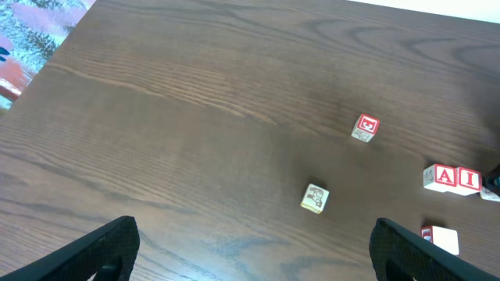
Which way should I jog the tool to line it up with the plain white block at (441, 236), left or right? That's right.
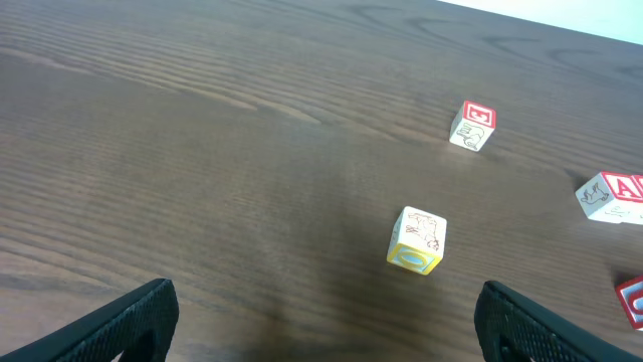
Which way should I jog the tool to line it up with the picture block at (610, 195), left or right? That's right.
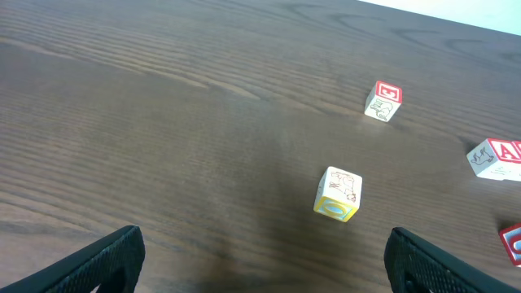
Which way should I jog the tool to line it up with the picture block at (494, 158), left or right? That's right.
